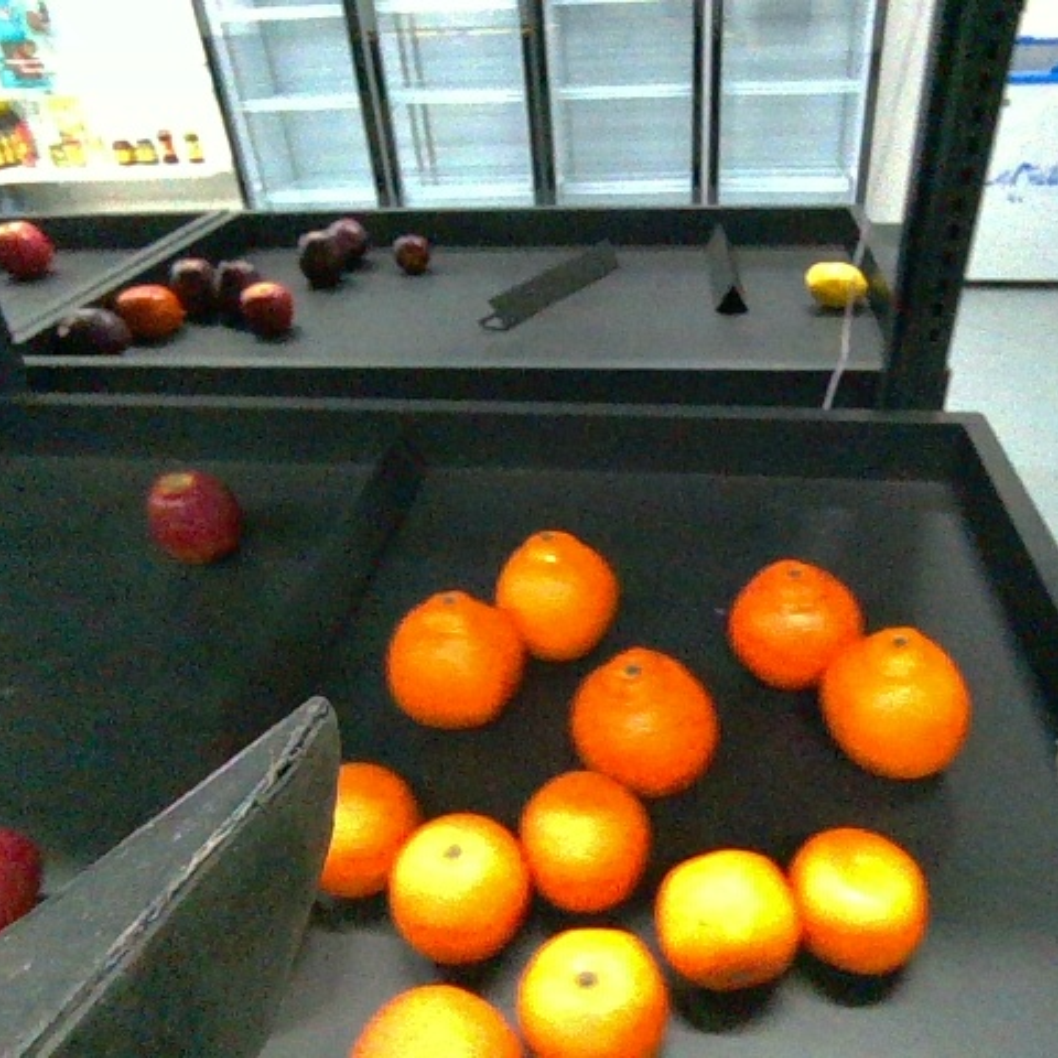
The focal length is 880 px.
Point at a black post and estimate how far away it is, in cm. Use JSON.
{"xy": [970, 38], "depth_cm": 73.2}
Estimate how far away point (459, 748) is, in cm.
62.0
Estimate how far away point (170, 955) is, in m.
0.07
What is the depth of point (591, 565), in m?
0.69
